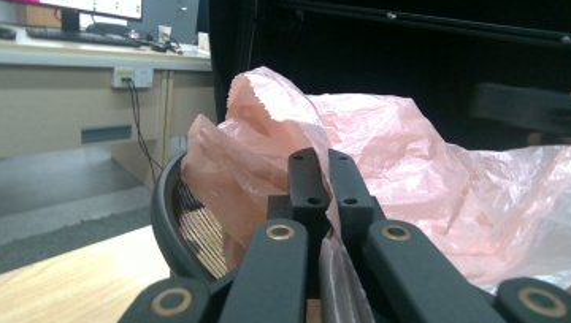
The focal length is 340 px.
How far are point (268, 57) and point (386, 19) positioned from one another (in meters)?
0.56

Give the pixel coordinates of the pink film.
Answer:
(421, 165)

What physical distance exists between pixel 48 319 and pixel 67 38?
1.43 meters

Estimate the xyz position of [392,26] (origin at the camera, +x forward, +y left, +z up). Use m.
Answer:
(1.182, -0.370, 0.469)

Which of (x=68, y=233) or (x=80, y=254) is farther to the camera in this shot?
(x=68, y=233)

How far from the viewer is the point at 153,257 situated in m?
0.51

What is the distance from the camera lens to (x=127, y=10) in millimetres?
1671

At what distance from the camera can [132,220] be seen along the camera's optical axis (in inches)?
62.04

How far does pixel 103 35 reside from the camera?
5.322 feet

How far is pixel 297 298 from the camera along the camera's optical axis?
57 mm

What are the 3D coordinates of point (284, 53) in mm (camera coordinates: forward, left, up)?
(1520, 3, 483)

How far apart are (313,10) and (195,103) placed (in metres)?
0.76

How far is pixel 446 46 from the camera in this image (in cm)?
108.1

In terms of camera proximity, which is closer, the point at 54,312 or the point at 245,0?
the point at 54,312

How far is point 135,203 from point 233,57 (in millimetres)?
880

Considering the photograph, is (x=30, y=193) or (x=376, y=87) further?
(x=30, y=193)

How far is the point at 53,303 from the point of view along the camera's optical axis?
404 mm

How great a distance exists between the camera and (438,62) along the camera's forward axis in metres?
1.11
